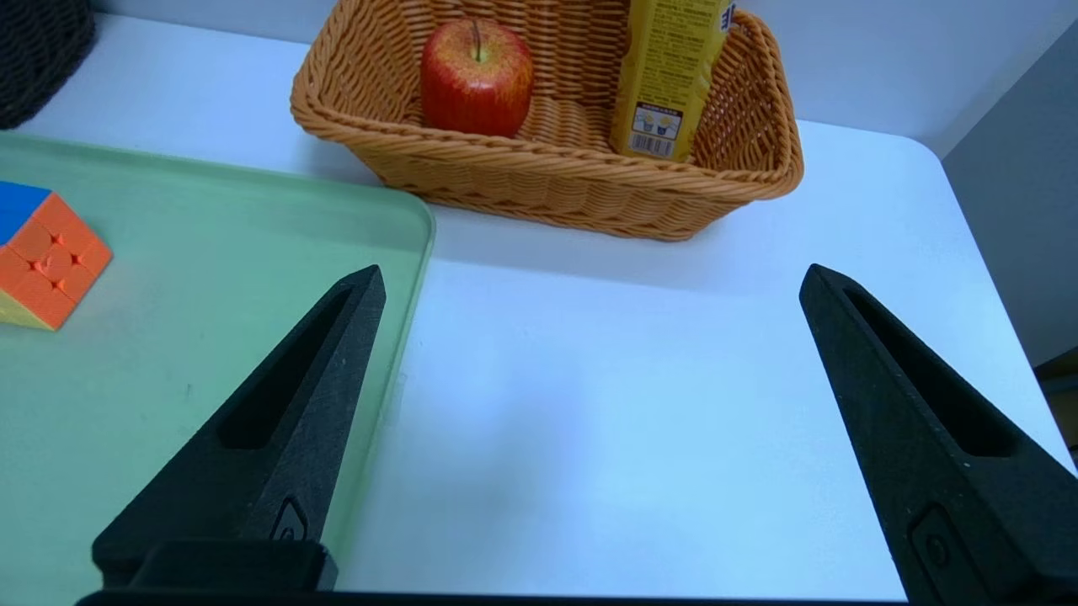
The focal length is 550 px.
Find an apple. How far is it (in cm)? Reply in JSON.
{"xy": [477, 72], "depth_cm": 33.9}
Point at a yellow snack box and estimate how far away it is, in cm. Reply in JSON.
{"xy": [679, 28], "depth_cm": 31.7}
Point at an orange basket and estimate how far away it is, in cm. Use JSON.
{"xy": [548, 175], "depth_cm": 30.5}
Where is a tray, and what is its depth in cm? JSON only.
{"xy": [233, 241], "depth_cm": 34.5}
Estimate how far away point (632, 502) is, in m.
0.283
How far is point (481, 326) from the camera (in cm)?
33.2
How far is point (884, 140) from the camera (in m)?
0.482
